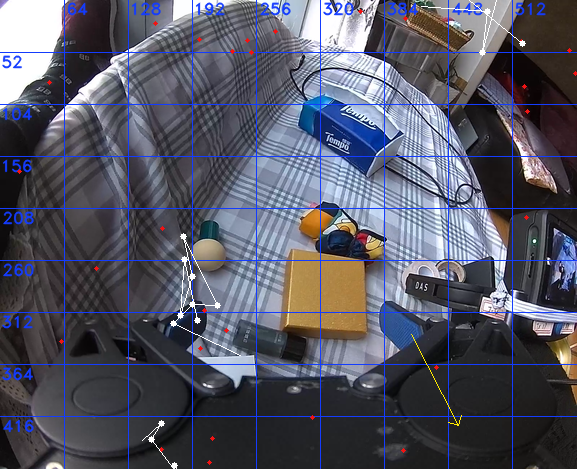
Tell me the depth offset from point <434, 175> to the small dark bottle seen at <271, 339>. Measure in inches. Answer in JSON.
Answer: {"answer_in": -9.0}
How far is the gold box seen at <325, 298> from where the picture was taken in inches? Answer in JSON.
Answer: {"answer_in": 10.3}
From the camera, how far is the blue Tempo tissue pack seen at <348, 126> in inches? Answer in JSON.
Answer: {"answer_in": 15.3}
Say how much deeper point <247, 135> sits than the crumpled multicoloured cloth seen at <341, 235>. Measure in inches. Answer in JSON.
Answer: {"answer_in": 3.6}
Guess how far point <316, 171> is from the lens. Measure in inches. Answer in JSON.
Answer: {"answer_in": 15.9}
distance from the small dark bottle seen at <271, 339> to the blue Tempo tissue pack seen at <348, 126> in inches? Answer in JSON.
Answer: {"answer_in": 12.8}
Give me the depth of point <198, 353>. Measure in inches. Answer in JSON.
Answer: {"answer_in": 9.1}
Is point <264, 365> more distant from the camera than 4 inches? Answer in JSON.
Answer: {"answer": true}
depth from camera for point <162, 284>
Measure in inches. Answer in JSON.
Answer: {"answer_in": 9.8}
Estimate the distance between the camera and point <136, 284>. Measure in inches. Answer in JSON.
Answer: {"answer_in": 8.9}
